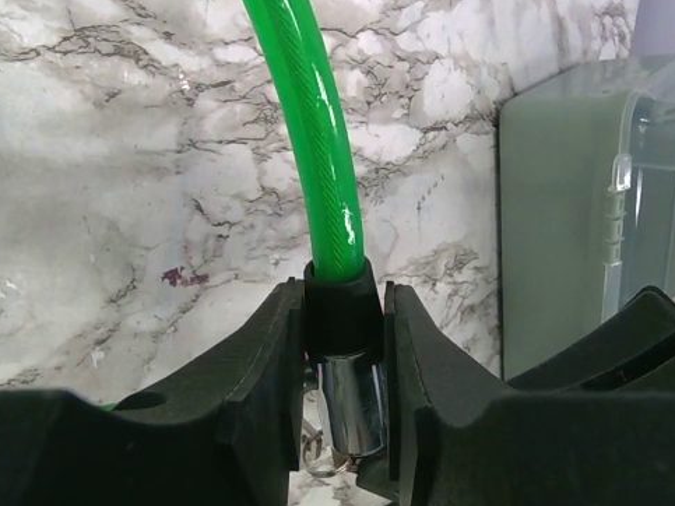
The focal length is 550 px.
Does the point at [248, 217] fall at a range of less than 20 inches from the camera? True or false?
True.
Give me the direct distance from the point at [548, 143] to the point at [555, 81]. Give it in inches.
That's roughly 3.6 inches.
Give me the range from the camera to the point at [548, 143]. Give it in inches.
Close to 16.2 inches.
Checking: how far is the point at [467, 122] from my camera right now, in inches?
16.4 inches or so.
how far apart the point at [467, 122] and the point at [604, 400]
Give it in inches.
Just about 16.0 inches.
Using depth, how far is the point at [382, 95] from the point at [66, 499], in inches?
roughly 12.8 inches
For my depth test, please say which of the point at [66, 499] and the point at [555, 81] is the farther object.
the point at [555, 81]
